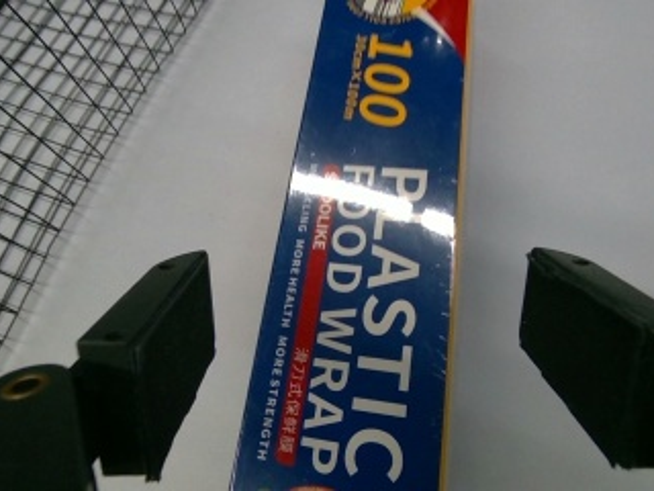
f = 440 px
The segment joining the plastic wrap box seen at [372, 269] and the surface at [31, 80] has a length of 9.1 inches.
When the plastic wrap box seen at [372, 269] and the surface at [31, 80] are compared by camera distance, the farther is the surface at [31, 80].
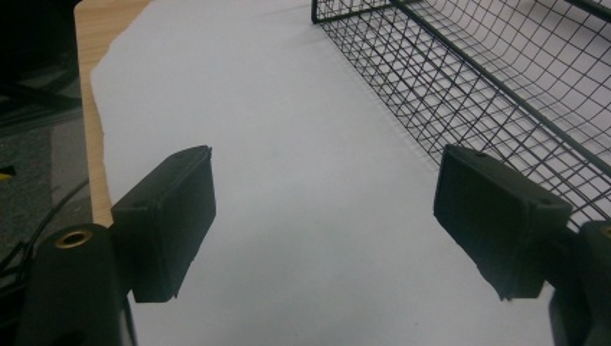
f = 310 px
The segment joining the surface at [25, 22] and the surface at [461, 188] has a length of 62.9 inches.
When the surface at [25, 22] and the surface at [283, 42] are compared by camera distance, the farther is the surface at [25, 22].
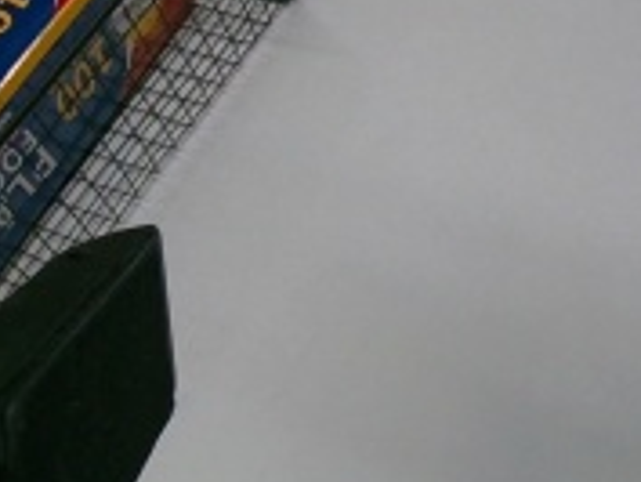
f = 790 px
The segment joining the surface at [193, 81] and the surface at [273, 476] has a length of 7.3 inches.
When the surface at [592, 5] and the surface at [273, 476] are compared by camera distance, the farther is the surface at [592, 5].
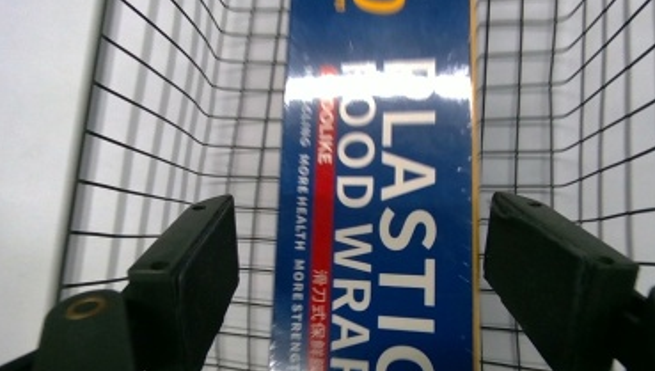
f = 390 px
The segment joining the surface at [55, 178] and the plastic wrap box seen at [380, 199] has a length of 6.8 inches.
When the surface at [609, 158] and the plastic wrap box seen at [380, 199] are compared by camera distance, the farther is the surface at [609, 158].
